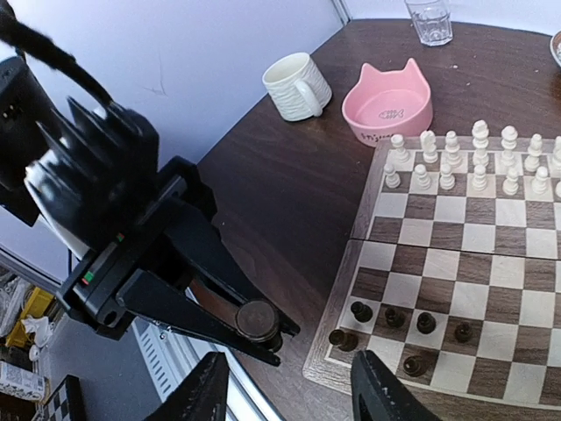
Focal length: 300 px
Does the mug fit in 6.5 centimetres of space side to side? no
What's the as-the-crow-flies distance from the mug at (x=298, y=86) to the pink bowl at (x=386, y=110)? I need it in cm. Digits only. 13.6
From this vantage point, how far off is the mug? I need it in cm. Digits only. 42.7
